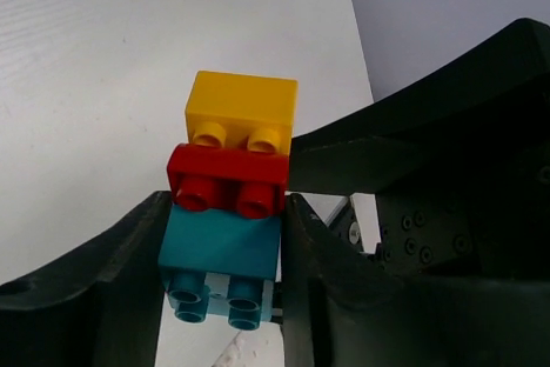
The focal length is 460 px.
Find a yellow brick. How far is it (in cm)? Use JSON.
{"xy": [235, 111], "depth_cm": 13.2}
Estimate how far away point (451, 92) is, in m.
0.150
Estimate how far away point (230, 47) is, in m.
0.432
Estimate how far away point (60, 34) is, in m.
0.298
